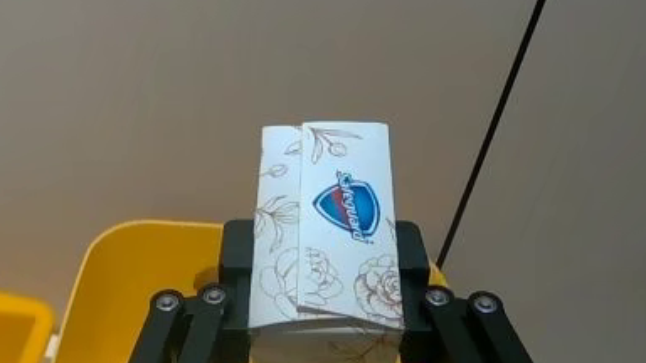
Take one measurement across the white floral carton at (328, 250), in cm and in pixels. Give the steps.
Physical span ≈ 3.3 cm
Edge pixels: (254, 253), (395, 249)
Span in the image = √((395 - 254)² + (253 - 249)²) = 141 px
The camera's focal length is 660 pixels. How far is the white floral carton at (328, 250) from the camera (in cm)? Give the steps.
Depth = focal length · physical span / span in the image = 660 · 3.3 / 141 = 15.4 cm
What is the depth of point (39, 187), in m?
0.386
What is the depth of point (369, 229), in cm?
15.6
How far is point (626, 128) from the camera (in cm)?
35.3
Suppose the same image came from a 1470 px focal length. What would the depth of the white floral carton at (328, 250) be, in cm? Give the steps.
Depth = focal length · physical span / span in the image = 1470 · 3.3 / 141 = 34.4 cm
